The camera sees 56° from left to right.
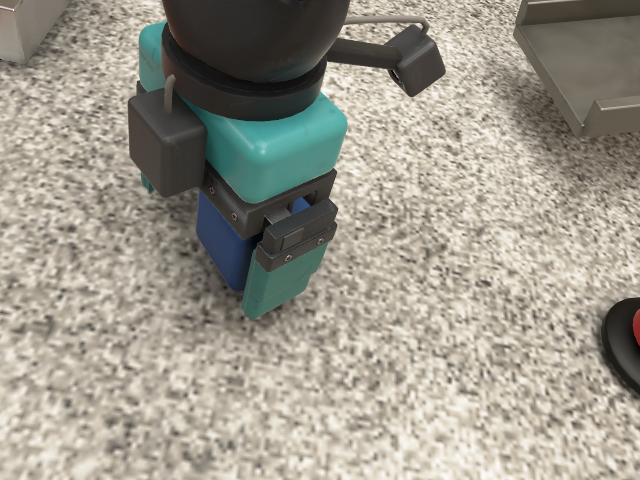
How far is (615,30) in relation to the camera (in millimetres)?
506

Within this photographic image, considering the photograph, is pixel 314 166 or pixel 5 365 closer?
pixel 314 166

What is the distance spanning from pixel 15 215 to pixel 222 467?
0.190 m

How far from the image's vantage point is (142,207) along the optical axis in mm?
373

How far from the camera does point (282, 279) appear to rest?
0.296m

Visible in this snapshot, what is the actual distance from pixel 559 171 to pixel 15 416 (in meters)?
0.417

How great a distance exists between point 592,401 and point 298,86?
256mm

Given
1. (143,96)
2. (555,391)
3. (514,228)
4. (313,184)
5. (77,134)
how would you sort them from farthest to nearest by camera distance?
(514,228)
(77,134)
(555,391)
(313,184)
(143,96)

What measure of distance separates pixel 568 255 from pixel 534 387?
0.118 m

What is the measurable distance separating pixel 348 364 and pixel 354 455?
5.1cm

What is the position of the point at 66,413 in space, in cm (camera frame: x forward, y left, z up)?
(28.6, 12.1, -8.3)

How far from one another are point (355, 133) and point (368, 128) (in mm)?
14

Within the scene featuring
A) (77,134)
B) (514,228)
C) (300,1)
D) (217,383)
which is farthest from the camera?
(514,228)

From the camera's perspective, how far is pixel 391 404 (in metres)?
0.325

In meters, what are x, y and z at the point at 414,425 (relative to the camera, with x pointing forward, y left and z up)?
(0.321, -0.050, -0.099)

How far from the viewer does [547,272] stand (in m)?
0.412

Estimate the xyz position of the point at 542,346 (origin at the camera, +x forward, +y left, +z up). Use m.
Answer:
(0.372, -0.138, -0.066)

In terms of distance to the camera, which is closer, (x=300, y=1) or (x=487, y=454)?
(x=300, y=1)

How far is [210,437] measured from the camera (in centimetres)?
29.4

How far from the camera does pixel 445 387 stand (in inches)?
13.35

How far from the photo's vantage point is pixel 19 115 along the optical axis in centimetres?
39.9

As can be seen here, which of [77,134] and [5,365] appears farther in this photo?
[77,134]

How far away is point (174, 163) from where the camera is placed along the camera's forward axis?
9.94 inches
